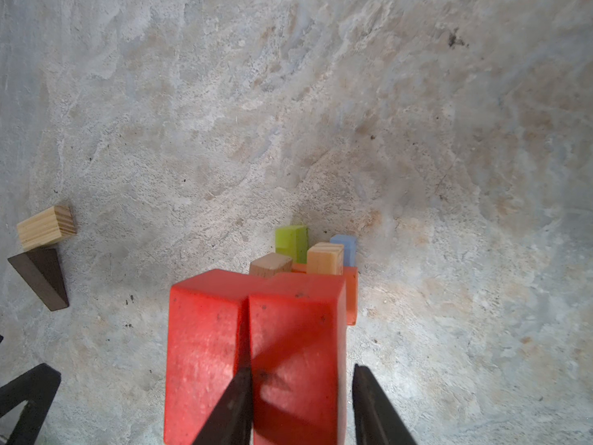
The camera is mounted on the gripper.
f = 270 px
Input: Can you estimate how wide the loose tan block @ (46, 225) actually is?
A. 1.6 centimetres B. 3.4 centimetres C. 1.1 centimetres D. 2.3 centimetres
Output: B
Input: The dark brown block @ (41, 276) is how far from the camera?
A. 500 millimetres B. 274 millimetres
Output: B
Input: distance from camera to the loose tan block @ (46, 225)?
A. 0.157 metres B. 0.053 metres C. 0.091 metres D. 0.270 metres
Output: D
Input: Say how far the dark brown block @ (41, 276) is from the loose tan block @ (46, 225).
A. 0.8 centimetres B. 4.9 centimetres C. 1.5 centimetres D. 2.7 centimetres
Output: B
